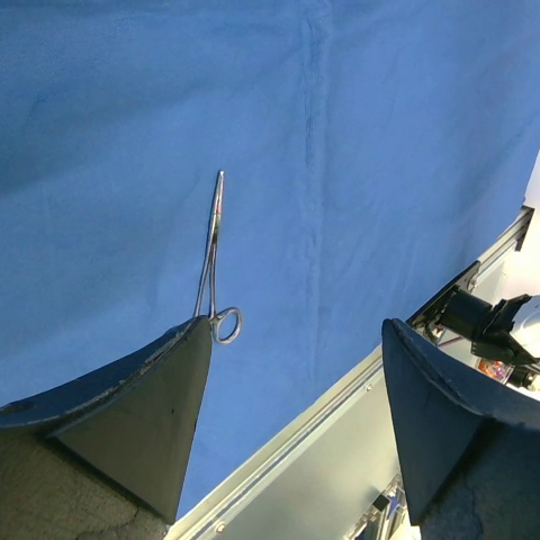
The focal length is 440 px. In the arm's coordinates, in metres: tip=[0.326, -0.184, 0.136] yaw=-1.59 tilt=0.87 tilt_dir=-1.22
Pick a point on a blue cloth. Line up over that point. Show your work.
Blue cloth: at (374, 128)
Where the gripper would land: (126, 216)
Error right in the image ≈ 0.201 m
Error up in the image ≈ -0.001 m
Image right, in the arm's axes = (cos(yaw), sin(yaw)) = (cos(-1.59), sin(-1.59)) = (-0.019, -1.000)
Image up, in the arm's axes = (-sin(yaw), cos(yaw)) = (1.000, -0.019)
Move = error right × image right + error up × image up = 0.201 × (-0.019, -1.000) + (-0.001) × (1.000, -0.019) = (-0.005, -0.201) m
Target = tip + move = (0.326, -0.184) + (-0.005, -0.201) = (0.321, -0.385) m
Length of the move = √((-0.005)² + (-0.201)²) = 0.201 m
Lined up before the move (within 0.02 m)? 0.201 ≥ 0.02, so no
